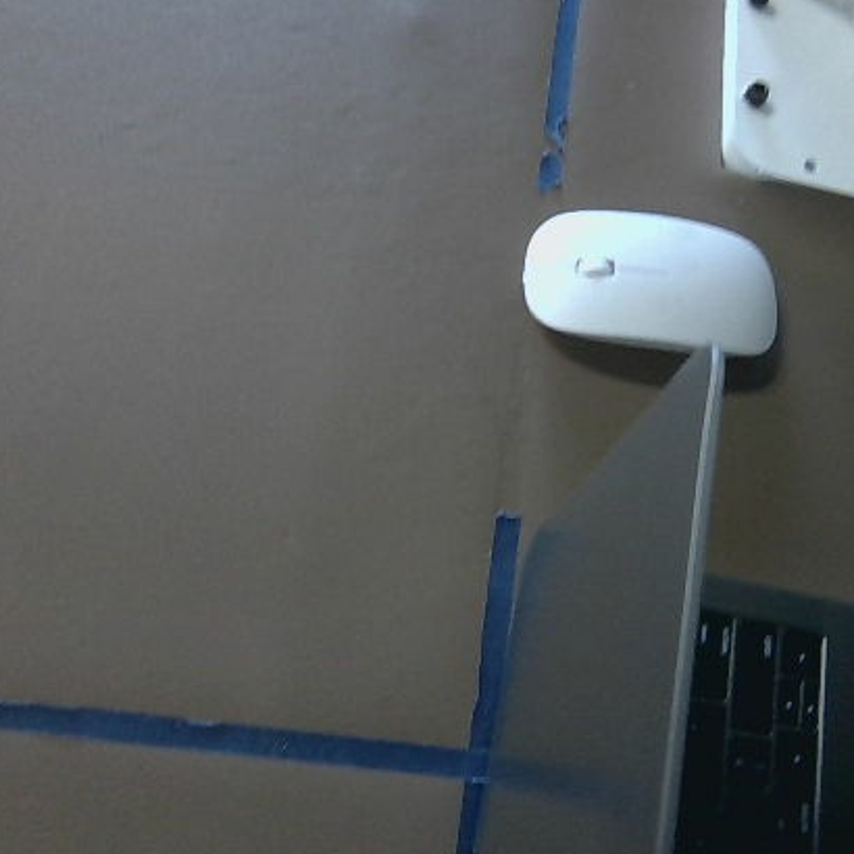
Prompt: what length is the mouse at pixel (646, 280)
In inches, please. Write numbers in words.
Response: four inches

